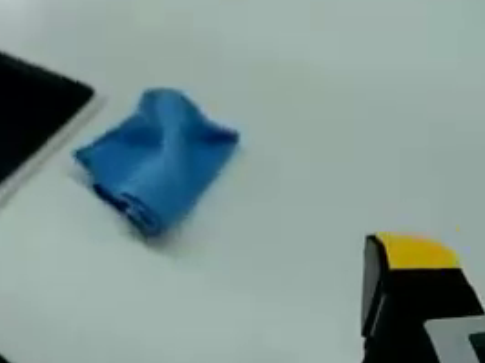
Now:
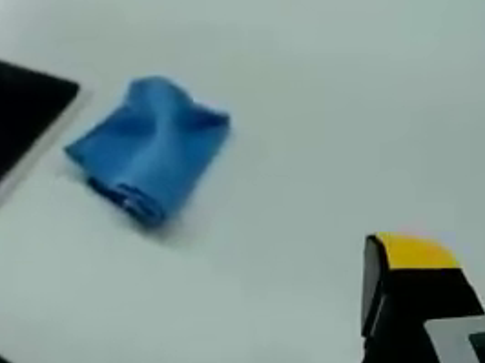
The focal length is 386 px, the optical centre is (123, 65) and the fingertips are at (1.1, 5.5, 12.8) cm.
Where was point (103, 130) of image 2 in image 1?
[112, 138]
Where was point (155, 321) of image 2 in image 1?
[148, 328]
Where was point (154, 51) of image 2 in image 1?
[169, 61]
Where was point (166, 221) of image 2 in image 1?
[166, 232]
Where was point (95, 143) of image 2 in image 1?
[103, 150]
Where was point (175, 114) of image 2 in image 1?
[184, 127]
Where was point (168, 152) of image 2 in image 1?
[174, 164]
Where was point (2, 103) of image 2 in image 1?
[19, 96]
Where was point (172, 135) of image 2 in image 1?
[179, 148]
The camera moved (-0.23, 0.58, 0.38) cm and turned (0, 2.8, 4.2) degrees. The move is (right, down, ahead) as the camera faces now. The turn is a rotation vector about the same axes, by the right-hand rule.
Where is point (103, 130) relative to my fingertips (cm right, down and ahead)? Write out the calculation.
Match in image 1: (112, 138)
Lens distortion: small
Corrected for the turn = (112, 138) rotated by (0, -2.8, -4.2) degrees = (98, 139)
Shift in y = 139 - 130 = 9 px, too small to triangulate
Depth by eye ≈ 25.5 cm
Right of the camera = (x - centre x) * depth / focal length = (103 - 123) * 25.5 / 386 = -1.3 cm
Down from the camera = (y - centre y) * depth / focal length = (130 - 65) * 25.5 / 386 = 4.3 cm
Offset = (right, down, depth) - fingertips = (-1.3, 4.3, 25.5) - (1.1, 5.5, 12.8) = (-2.4, -1.2, 12.7) cm
Is that point where the fingertips would close? no
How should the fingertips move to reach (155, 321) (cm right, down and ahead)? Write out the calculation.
Match in image 1: (148, 328)
Lens distortion: too large to triangulate
Depth by eye ≈ 16.1 cm
Right of the camera ≈ 1.6 cm
Down from the camera ≈ 12.7 cm
Offset = (right, down, depth) - fingertips = (1.6, 12.7, 16.1) - (1.1, 5.5, 12.8) = (0.5, 7.2, 3.3) cm
Is that point where the fingertips would close? no
